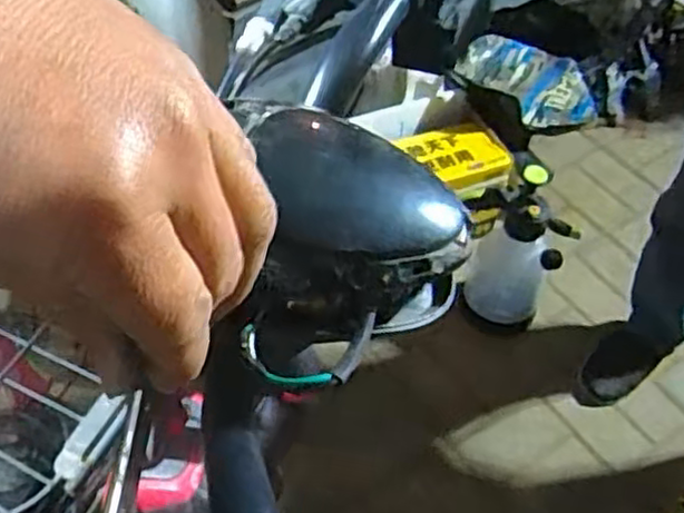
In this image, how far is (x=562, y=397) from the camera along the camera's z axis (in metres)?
1.37

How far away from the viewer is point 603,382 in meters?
1.38

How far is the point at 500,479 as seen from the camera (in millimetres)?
1280

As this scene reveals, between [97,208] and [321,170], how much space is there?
0.429ft

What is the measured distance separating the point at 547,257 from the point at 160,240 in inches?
48.11

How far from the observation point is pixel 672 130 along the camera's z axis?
1.80 m

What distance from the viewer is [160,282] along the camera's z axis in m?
0.17

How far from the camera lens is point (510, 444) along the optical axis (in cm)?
131.5

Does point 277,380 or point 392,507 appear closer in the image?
point 277,380

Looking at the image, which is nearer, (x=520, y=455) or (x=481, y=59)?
(x=520, y=455)

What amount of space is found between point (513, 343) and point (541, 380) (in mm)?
84

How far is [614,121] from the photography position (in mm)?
1833

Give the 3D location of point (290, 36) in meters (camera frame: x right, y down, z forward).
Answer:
(-0.028, -0.116, 0.412)

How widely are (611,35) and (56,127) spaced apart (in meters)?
1.81

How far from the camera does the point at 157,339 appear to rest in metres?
0.18

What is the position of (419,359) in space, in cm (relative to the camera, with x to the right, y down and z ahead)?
(13.7, 18.5, 139.4)

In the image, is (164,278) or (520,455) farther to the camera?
(520,455)

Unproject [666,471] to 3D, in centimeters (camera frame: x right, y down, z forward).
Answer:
(52.5, 34.9, 128.7)

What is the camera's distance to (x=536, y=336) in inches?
56.62

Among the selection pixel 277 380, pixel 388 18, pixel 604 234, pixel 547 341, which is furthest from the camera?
pixel 604 234

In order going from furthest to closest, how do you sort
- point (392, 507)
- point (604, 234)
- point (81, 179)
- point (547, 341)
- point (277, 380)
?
point (604, 234) → point (547, 341) → point (392, 507) → point (277, 380) → point (81, 179)

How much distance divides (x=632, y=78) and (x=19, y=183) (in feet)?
6.08

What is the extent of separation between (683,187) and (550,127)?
47.3cm
